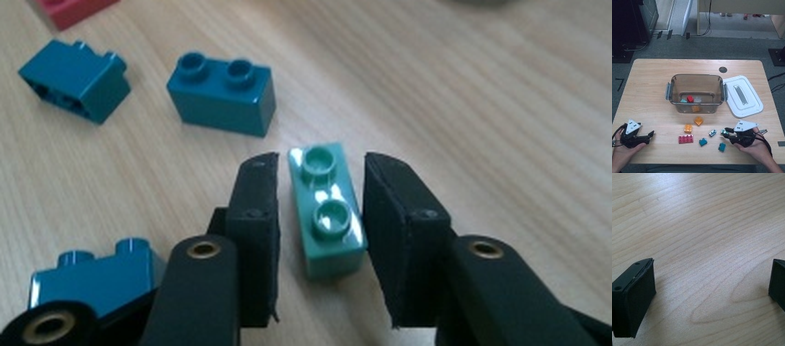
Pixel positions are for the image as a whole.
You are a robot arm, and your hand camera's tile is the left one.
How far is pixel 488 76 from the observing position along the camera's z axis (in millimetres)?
148

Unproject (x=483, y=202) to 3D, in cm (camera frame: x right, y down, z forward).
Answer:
(5.4, 0.9, 12.3)

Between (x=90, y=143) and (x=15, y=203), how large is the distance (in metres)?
0.031

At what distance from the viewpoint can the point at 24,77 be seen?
5.36 inches

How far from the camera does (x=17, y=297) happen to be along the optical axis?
0.368ft

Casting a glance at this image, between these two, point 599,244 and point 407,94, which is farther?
point 407,94

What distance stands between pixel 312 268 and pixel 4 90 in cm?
14.5

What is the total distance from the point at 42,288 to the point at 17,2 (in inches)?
6.23

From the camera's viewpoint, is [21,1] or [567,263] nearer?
[567,263]

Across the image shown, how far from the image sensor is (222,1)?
6.91 inches

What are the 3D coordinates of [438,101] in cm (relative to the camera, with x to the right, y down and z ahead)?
(4.7, -2.5, 14.3)

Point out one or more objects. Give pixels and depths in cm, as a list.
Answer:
- mint green two-stud brick [323,209]: 8.7 cm

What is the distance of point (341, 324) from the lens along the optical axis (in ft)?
0.349

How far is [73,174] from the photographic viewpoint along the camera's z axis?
0.133 m

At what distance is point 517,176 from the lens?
127 millimetres

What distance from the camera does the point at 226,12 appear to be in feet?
0.563

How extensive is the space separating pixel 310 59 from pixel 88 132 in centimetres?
8.8

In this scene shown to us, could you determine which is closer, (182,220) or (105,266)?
(105,266)
